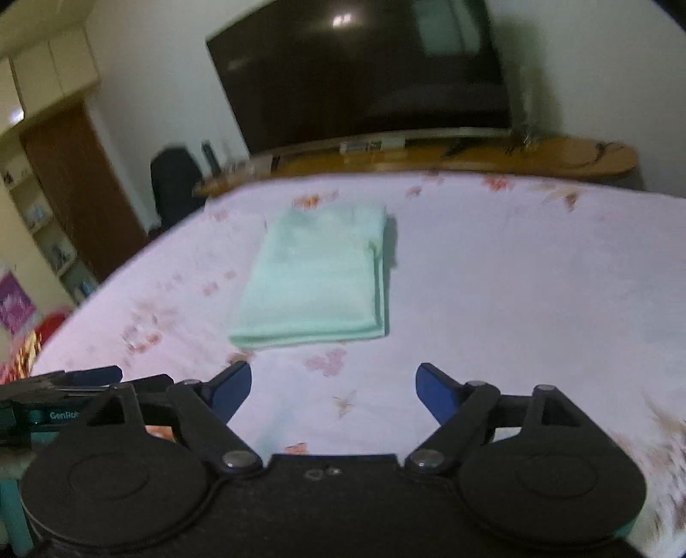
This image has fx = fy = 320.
[INFO] the wooden console at column 452, row 162 depth: 33.8 in
[INFO] closest between the spot at column 126, row 85 and the spot at column 399, row 30: the spot at column 399, row 30
[INFO] the spot at column 116, row 228 / the wooden console at column 452, row 162 distance: 121.6 in
[INFO] the spot at column 148, row 478 z-depth: 1.7 in
